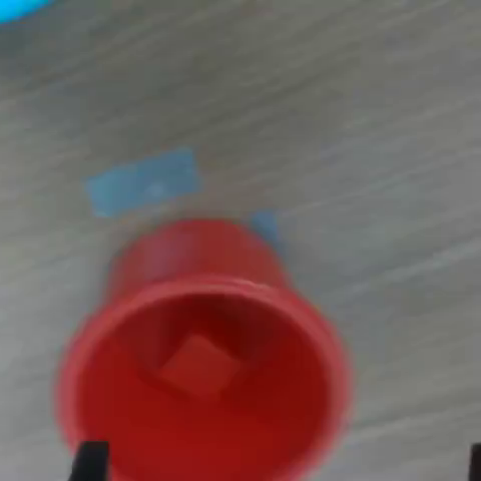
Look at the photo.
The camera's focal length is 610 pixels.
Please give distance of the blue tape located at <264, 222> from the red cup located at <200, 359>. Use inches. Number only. 2.4
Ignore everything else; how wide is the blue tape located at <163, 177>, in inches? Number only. 0.7
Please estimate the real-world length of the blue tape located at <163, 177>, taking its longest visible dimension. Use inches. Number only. 1.8
